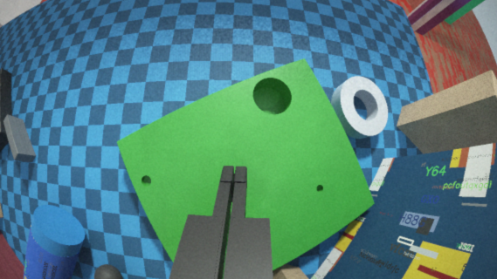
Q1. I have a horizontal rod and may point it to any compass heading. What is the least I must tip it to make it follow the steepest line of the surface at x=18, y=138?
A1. 89°

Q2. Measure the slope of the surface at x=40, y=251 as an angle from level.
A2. 13°

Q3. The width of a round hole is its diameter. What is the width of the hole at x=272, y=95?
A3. 3 centimeters

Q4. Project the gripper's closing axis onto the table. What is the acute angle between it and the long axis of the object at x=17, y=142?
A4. 44°

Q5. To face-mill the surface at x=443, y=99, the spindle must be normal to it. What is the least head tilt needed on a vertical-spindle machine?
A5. 90°

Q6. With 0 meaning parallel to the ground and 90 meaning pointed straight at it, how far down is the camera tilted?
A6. 79°

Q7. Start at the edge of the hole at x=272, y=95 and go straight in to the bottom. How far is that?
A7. 2 centimeters

